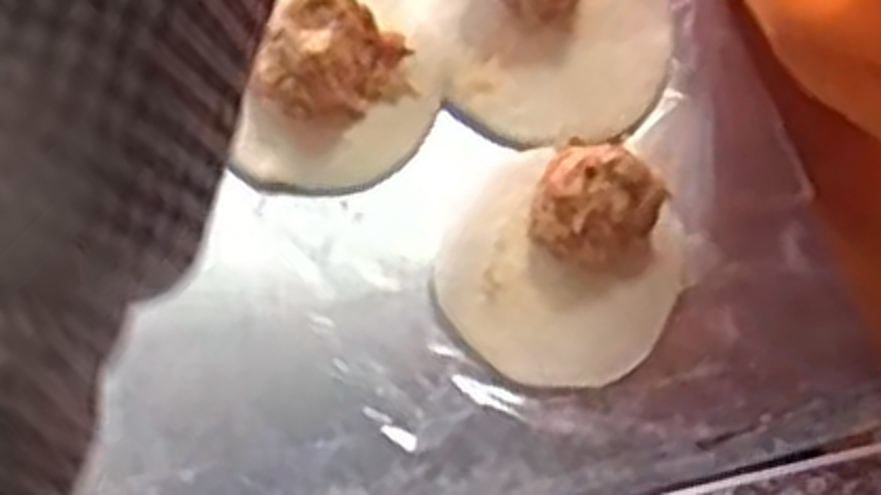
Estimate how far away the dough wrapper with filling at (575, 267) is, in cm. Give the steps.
Endpoints: (433, 268), (686, 268)
Actual size ≈ 8.5 cm
Size in the image = 686 − 433 = 253 px
Focal length ≈ 1470 px
Depth = focal length × actual size / size in the image = 1470 × 8.5 / 253 = 49.4 cm
